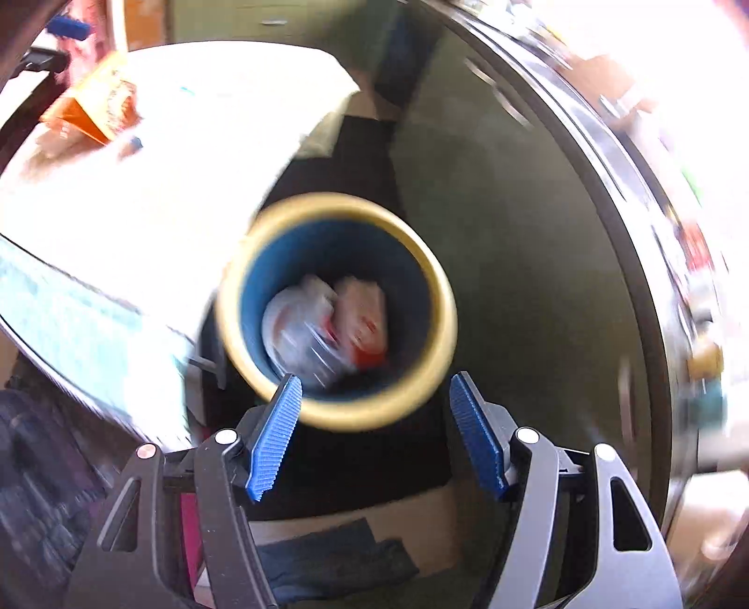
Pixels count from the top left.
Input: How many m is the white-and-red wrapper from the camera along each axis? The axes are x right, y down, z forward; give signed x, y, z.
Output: (-0.011, 0.013, 0.374)
